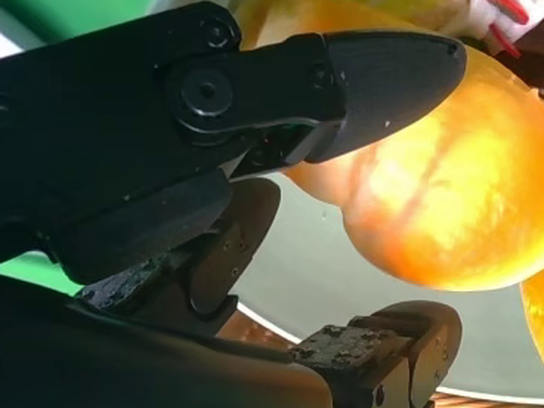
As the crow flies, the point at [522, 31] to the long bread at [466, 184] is 56 mm.
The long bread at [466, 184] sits 120 mm from the camera.
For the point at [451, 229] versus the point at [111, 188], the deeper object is the point at [451, 229].
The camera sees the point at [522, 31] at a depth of 148 mm.
